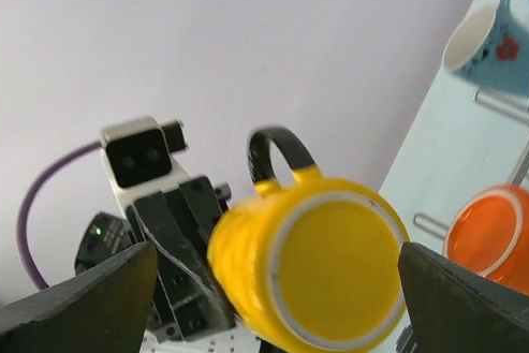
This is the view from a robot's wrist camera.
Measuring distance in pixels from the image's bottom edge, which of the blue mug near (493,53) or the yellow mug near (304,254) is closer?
the yellow mug
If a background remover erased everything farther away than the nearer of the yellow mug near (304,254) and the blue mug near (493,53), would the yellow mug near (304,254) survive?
yes
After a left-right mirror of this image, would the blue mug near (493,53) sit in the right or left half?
left
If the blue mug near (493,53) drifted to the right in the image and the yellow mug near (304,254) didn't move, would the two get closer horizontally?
no
